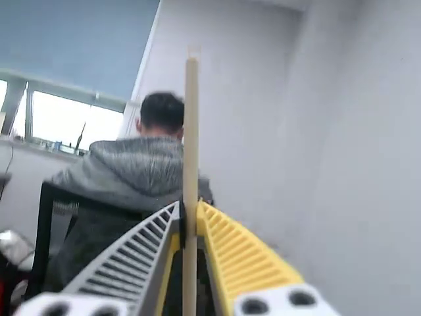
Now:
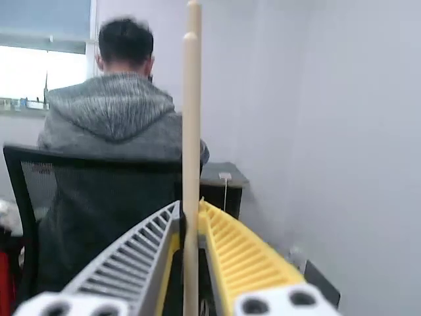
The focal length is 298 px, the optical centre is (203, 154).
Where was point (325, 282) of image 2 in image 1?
out of view
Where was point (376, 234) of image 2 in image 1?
out of view
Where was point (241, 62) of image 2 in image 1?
[264, 142]
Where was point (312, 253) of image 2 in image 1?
out of view
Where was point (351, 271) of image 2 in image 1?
out of view
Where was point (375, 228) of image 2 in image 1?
out of view
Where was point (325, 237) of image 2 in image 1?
out of view
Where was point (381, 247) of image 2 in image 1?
out of view
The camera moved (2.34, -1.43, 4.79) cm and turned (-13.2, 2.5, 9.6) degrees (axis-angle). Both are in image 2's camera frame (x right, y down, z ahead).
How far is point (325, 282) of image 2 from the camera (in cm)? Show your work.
Match in image 1: out of view, so can't triangulate
Depth by eye ≈ 124.4 cm
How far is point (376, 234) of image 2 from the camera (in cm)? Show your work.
Match in image 1: out of view, so can't triangulate
Depth by eye ≈ 97.7 cm
